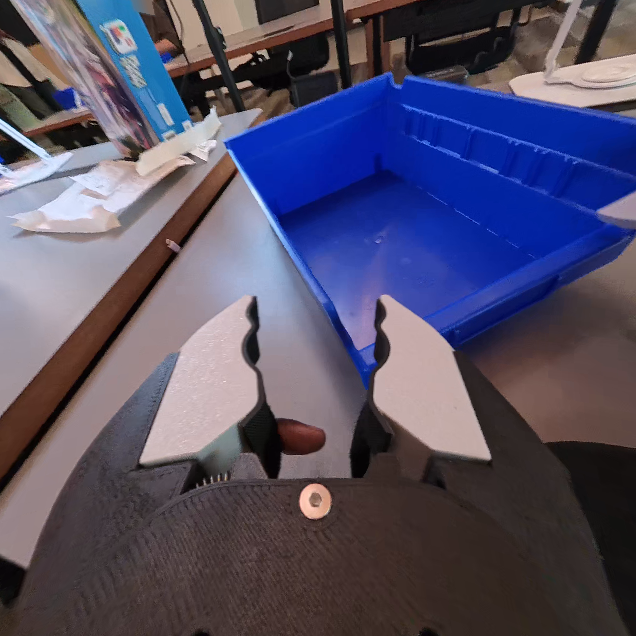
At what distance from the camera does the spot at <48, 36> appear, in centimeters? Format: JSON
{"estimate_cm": 43.4}
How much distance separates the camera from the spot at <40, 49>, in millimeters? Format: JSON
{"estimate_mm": 1683}
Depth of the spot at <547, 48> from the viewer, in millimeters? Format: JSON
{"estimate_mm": 2420}
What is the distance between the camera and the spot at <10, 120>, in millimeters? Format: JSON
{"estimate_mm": 2713}
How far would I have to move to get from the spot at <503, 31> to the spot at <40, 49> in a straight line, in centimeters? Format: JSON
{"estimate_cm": 265.2}
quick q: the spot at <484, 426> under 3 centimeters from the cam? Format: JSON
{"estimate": false}
